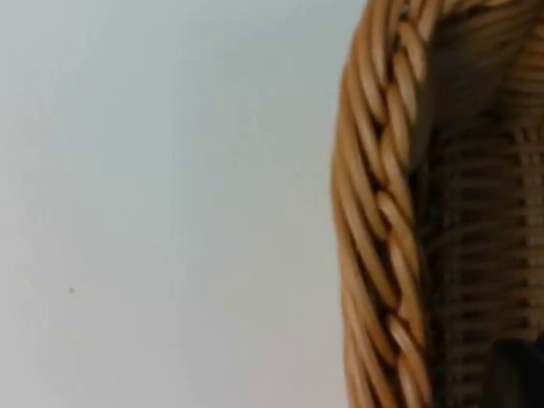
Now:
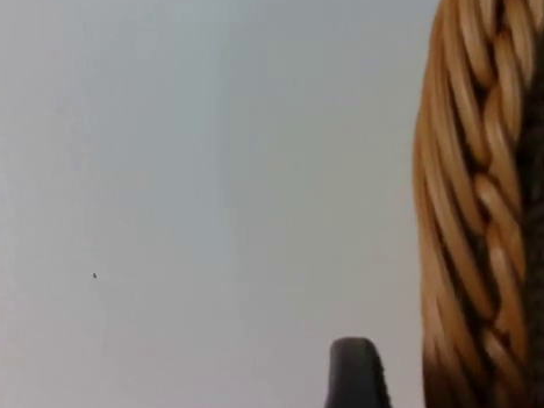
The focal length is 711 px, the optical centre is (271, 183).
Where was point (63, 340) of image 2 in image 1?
[43, 355]
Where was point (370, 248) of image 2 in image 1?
[314, 275]
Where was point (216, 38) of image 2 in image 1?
[184, 95]
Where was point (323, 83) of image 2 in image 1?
[274, 133]
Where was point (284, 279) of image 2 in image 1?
[239, 302]
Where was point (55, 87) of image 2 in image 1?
[43, 134]
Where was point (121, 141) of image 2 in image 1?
[100, 180]
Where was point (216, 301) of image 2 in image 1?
[180, 321]
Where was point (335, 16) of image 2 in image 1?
[284, 78]
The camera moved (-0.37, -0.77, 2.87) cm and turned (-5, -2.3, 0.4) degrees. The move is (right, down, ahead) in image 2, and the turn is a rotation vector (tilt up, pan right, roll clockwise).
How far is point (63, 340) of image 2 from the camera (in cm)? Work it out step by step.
In image 1: (43, 355)
Lens distortion: small
With the camera's turn undone = (43, 355) rotated by (5, 2.3, -0.4) degrees = (79, 290)
Parallax in y = 290 - 340 = -50 px
Pixels from centre = 290 - 183 = 107 px
Depth = (focal length * move down - pixels from centre * move ahead) / parallax = (711 * (-0.77) - 107 * 2.87) / (-50) = (-547.47 - 307.09) / (-50) = -854.56 / (-50) = 17.1 cm
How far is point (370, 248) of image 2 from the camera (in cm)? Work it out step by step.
In image 1: (314, 275)
Lens distortion: small
With the camera's turn undone = (314, 275) rotated by (5, 2.3, -0.4) degrees = (343, 212)
Parallax in y = 212 - 248 = -36 px
Pixels from centre = 212 - 183 = 29 px
Depth = (focal length * move down - pixels from centre * move ahead) / parallax = (711 * (-0.77) - 29 * 2.87) / (-36) = (-547.47 - 83.23) / (-36) = -630.7 / (-36) = 17.5 cm
